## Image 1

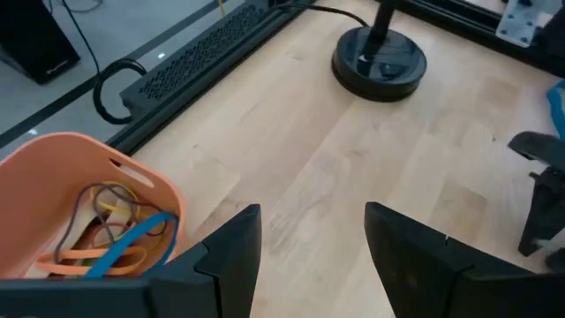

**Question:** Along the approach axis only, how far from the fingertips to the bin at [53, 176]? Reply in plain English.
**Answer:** 0.12 m ahead.

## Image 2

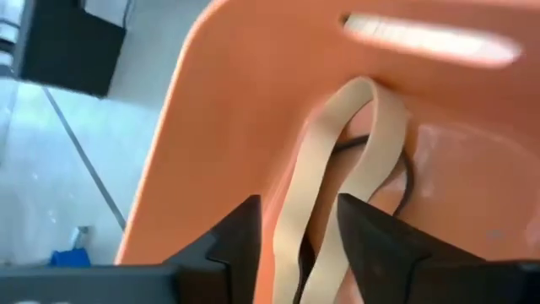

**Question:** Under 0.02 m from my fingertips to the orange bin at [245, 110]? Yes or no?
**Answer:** No.

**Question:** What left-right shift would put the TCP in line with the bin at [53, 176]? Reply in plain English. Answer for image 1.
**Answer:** It comes to 0.21 m to the left.

